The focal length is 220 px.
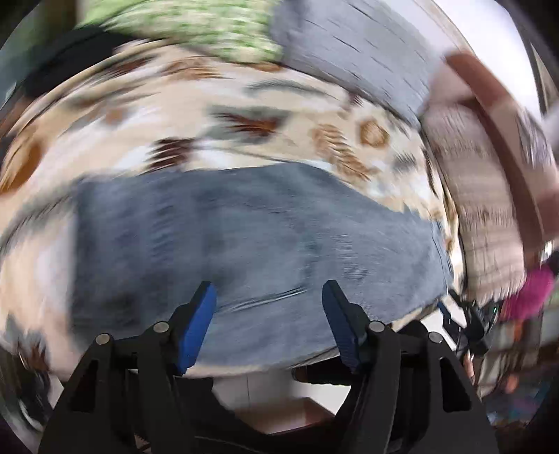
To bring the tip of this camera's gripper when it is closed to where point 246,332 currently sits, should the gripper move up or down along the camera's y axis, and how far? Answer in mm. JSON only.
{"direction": "down", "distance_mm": 63}

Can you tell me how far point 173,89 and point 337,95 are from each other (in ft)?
1.352

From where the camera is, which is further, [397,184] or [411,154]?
[411,154]

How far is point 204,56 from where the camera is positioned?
34.5 centimetres

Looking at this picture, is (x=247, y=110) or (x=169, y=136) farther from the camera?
(x=247, y=110)

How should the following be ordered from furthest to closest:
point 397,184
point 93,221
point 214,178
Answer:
point 397,184 > point 214,178 > point 93,221

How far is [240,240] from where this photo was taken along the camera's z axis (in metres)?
0.202

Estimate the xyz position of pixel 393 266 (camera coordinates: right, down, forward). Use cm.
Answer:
(18.5, 5.7, 27.9)

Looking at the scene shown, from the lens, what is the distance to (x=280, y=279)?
0.213m

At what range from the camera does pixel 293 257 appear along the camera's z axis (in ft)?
0.761

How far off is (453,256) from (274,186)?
527 millimetres

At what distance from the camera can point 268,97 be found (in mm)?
366

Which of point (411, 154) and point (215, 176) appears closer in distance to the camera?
point (215, 176)

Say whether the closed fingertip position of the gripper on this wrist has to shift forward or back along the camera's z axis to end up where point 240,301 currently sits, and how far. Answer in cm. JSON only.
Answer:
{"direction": "forward", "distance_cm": 5.5}

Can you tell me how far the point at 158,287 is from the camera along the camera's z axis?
0.159m

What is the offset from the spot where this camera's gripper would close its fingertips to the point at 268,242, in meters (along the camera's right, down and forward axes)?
(-0.001, -0.020, 0.092)

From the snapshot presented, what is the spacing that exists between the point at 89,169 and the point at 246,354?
287 mm

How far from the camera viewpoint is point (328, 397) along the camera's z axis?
570 millimetres

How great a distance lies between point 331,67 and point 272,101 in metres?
0.249

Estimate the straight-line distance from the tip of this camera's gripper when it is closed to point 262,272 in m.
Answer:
0.075

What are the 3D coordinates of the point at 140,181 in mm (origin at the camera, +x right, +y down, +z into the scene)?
(-128, -46, 181)

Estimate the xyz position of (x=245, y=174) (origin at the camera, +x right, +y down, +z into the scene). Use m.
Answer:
(-0.029, -0.063, 0.247)

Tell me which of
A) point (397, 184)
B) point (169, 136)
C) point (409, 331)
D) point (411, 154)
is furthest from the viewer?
point (411, 154)

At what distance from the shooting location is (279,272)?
8.49 inches

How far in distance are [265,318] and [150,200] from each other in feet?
0.513

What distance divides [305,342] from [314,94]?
1.653ft

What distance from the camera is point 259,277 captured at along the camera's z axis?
0.656ft
